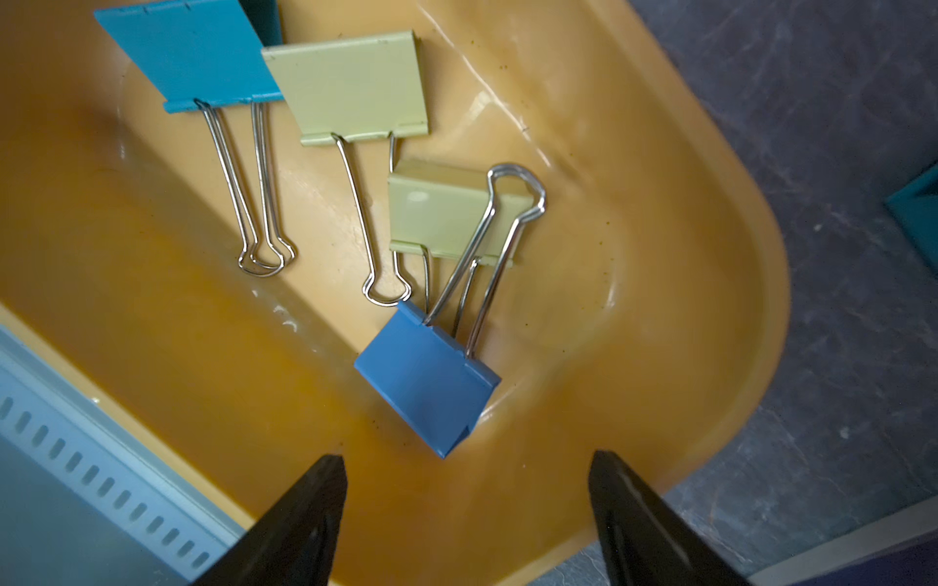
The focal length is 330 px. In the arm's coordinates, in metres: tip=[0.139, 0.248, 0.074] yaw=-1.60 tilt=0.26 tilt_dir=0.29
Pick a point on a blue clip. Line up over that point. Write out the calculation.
Blue clip: at (425, 376)
Spot straight below the gripper: (471, 417)
Error right in the picture: about -0.018 m
Error up in the picture: about 0.011 m
Picture right, in the arm's axes = (cos(yaw), sin(yaw)) = (cos(-1.60), sin(-1.60)) = (-0.029, -1.000)
Picture up, in the arm's axes = (-sin(yaw), cos(yaw)) = (1.000, -0.029)
Move = error right * picture right + error up * picture up = -0.018 * (-0.029, -1.000) + 0.011 * (1.000, -0.029) = (0.012, 0.018) m
Goal = tip + move = (0.139, 0.248) + (0.012, 0.018) = (0.151, 0.266) m
Distance to move = sqrt(0.012^2 + 0.018^2) = 0.022 m
Lined up before moving (within 0.02 m)? 0.022 >= 0.02, so no
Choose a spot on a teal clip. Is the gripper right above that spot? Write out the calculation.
Teal clip: at (192, 51)
Spot straight below the gripper: (471, 417)
Error right in the picture: about -0.102 m
Error up in the picture: about 0.120 m
Picture right, in the arm's axes = (cos(yaw), sin(yaw)) = (cos(-1.60), sin(-1.60)) = (-0.029, -1.000)
Picture up, in the arm's axes = (-sin(yaw), cos(yaw)) = (1.000, -0.029)
Move = error right * picture right + error up * picture up = -0.102 * (-0.029, -1.000) + 0.120 * (1.000, -0.029) = (0.123, 0.099) m
Goal = tip + move = (0.139, 0.248) + (0.123, 0.099) = (0.262, 0.347) m
Distance to move = sqrt(0.123^2 + 0.099^2) = 0.158 m
Lined up (within 0.02 m)? 0.158 >= 0.02, so no
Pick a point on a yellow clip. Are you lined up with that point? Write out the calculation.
Yellow clip: at (441, 207)
Spot straight below the gripper: (471, 417)
Error right in the picture: about -0.012 m
Error up in the picture: about 0.071 m
Picture right, in the arm's axes = (cos(yaw), sin(yaw)) = (cos(-1.60), sin(-1.60)) = (-0.029, -1.000)
Picture up, in the arm's axes = (-sin(yaw), cos(yaw)) = (1.000, -0.029)
Move = error right * picture right + error up * picture up = -0.012 * (-0.029, -1.000) + 0.071 * (1.000, -0.029) = (0.071, 0.010) m
Goal = tip + move = (0.139, 0.248) + (0.071, 0.010) = (0.210, 0.258) m
Distance to move = sqrt(0.071^2 + 0.010^2) = 0.072 m
Lined up (within 0.02 m)? 0.072 >= 0.02, so no
